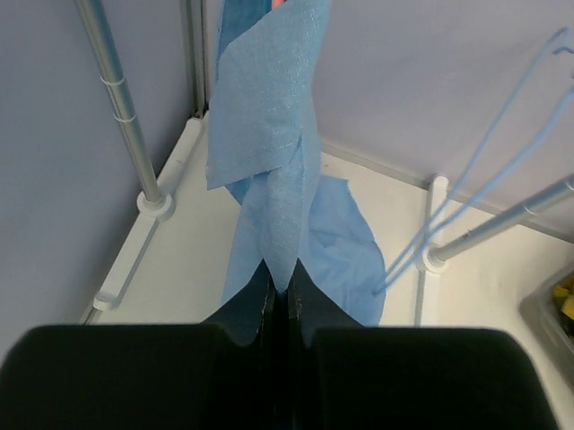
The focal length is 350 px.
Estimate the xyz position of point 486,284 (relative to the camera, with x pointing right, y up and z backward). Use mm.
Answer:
(382, -128, -668)

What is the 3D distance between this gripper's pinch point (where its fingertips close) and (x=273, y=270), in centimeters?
3.8

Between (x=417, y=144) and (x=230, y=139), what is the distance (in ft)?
2.021

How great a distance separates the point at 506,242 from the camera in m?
0.716

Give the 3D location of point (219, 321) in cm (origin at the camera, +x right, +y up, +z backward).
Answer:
(-1.6, -2.3, -8.0)

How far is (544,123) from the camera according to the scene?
0.537m

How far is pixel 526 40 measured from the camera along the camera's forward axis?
440 mm

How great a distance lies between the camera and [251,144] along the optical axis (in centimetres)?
10.9

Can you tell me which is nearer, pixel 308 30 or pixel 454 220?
pixel 308 30

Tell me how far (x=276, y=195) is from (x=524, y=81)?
54.4 cm

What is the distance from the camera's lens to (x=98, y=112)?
0.407 metres

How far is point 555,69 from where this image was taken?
1.512ft

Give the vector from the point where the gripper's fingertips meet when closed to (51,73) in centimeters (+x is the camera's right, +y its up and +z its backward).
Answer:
(-21.5, 15.2, -16.8)

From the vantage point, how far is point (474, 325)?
629mm

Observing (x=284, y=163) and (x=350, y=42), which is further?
(x=350, y=42)

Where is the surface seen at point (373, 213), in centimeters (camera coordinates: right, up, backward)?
(16.7, 0.9, -68.5)

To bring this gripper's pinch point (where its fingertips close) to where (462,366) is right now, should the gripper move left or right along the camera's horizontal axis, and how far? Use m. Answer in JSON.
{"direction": "right", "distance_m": 0.018}

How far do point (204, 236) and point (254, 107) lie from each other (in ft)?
1.704

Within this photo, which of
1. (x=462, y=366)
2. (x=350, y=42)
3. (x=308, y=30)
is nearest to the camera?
(x=462, y=366)

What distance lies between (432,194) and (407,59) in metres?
0.292

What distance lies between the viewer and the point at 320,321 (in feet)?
0.259

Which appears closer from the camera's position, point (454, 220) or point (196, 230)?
point (196, 230)

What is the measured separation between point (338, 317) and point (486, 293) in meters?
0.694

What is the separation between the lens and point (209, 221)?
0.616 m

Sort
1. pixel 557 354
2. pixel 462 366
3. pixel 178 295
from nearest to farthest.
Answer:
pixel 462 366 → pixel 178 295 → pixel 557 354

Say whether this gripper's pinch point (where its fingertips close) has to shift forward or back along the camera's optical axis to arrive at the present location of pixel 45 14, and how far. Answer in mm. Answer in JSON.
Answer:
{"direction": "forward", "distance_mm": 139}

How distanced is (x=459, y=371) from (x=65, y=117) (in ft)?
1.391
